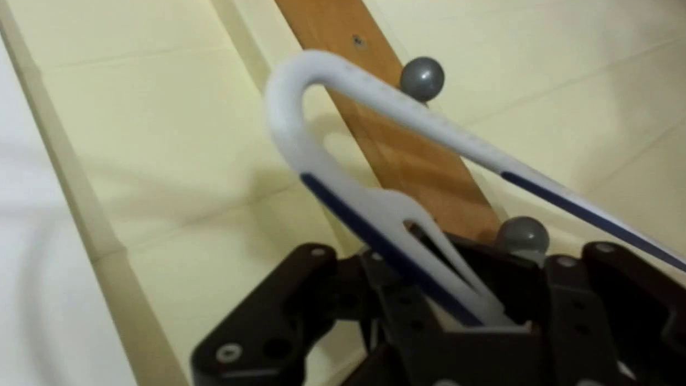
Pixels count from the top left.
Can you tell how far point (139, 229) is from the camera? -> 6.5 in
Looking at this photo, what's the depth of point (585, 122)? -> 14.1 in
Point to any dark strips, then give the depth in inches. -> (393, 257), 4.4 in
